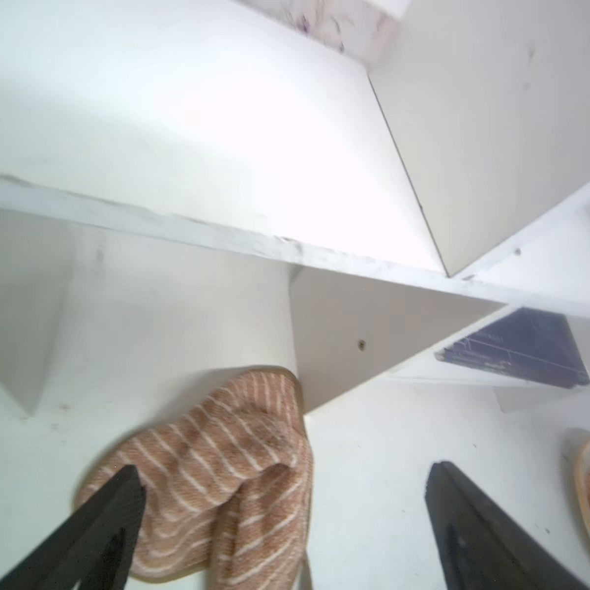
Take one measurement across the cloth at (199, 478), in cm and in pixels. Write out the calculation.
Physical size ≈ 17.5 cm
Edges: (86, 478), (312, 478)
Apparent size = 312 − 86 = 226 px
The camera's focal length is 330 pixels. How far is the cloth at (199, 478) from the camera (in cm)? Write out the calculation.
Distance = focal length × physical size ÷ apparent size = 330 × 17.5 ÷ 226 = 25.6 cm
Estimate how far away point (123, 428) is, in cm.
28.0
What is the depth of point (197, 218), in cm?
10.1
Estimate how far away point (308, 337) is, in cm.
35.9
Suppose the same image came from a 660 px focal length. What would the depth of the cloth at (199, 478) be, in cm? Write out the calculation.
Distance = focal length × physical size ÷ apparent size = 660 × 17.5 ÷ 226 = 51.1 cm
